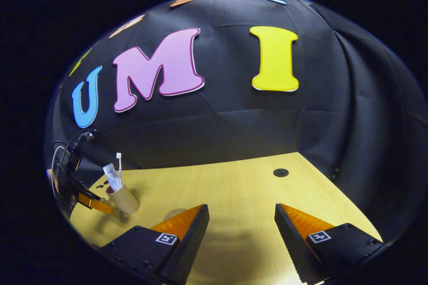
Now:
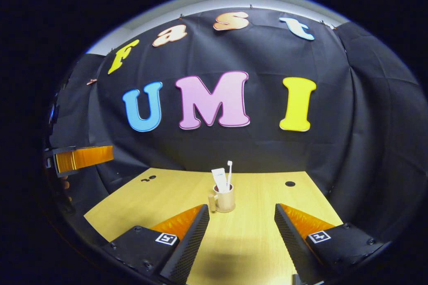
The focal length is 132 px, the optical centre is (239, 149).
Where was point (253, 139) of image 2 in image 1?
[214, 110]
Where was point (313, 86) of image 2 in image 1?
[294, 36]
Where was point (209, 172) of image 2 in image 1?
[166, 168]
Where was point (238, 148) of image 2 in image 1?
[195, 127]
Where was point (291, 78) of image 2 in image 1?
[261, 27]
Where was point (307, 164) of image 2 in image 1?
[300, 142]
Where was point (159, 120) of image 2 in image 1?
[96, 108]
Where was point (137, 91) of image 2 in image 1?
[82, 83]
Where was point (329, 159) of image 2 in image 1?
[329, 133]
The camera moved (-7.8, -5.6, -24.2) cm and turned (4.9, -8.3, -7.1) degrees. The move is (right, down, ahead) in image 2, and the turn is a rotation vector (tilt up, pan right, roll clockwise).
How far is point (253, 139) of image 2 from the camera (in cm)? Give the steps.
In image 1: (214, 110)
Lens distortion: too large to triangulate
Depth ~ 67.2 cm
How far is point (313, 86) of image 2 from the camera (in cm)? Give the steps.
In image 1: (294, 36)
Lens distortion: too large to triangulate
Depth ~ 51.3 cm
